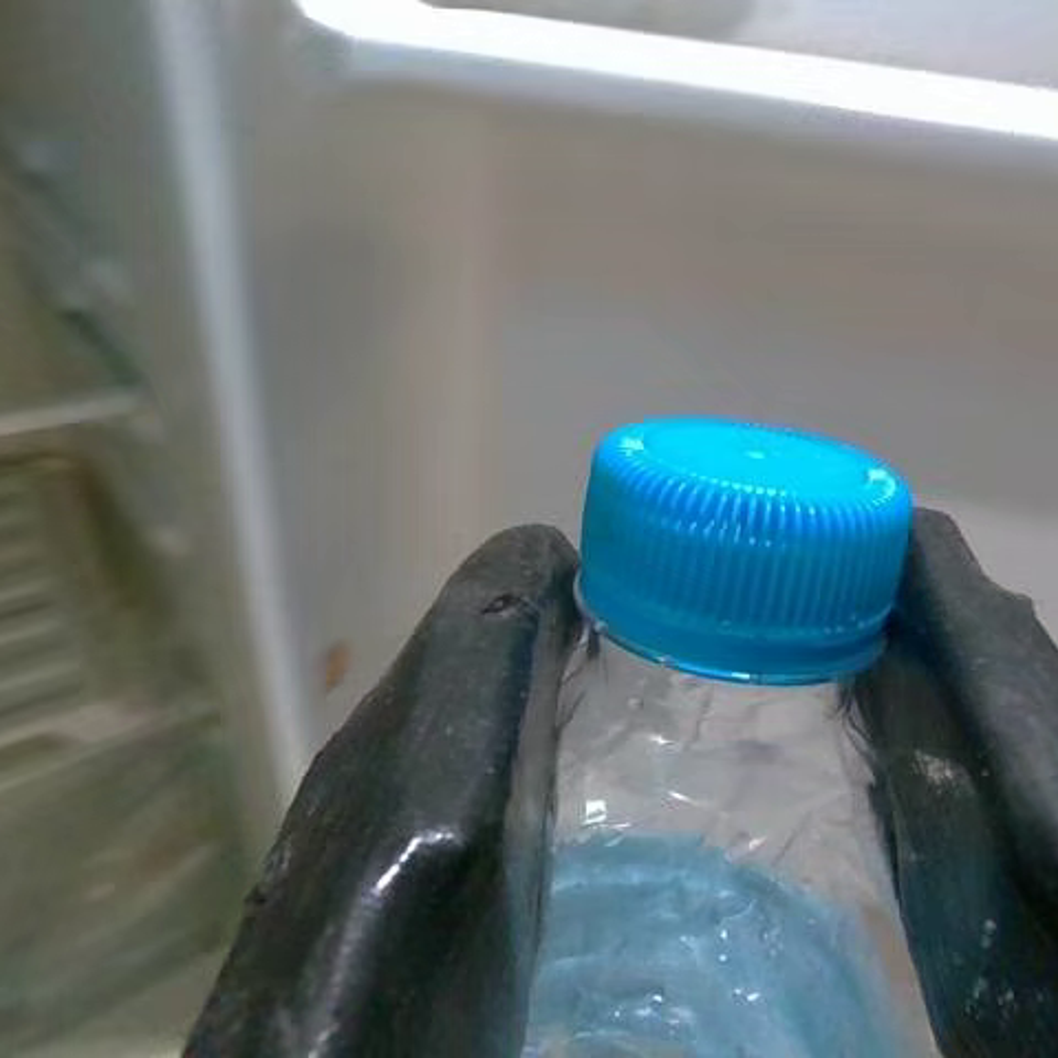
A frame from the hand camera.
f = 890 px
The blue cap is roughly 2.9 centimetres across.
